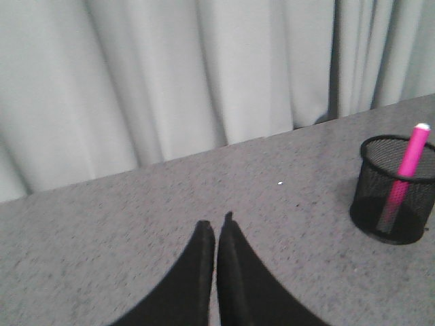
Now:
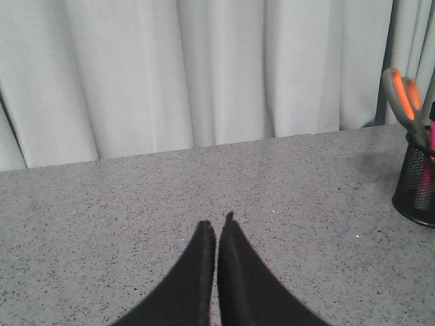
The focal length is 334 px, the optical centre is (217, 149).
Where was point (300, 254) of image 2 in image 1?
hidden
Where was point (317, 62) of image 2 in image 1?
[265, 64]
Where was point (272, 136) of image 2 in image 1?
[224, 143]
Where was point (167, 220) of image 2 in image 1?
[110, 272]
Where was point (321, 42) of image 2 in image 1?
[267, 42]
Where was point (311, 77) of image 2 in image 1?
[260, 79]
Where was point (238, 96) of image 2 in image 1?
[182, 106]
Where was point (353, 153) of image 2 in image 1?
[309, 158]
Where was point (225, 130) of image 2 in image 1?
[172, 144]
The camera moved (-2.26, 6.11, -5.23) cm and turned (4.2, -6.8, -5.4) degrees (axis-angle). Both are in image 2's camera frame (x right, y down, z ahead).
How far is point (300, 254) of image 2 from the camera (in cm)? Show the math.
Match in image 1: hidden, so can't triangulate
Estimated depth ≈ 36.4 cm
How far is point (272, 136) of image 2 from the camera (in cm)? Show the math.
Match in image 1: (224, 143)
Lens distortion: small
Without the rotation = (224, 143) rotated by (-4.2, 6.8, 5.4) degrees = (263, 170)
Disparity in y = 170 - 136 = 34 px
Pixels from centre = 170 - 149 = 21 px
Depth = (focal length * move down - pixels from centre * move ahead) / disparity = (334 * 6.11 - 21 * (-5.23)) / 34 = (2040.74 - (-109.83)) / 34 = 2150.57 / 34 = 63.3 cm
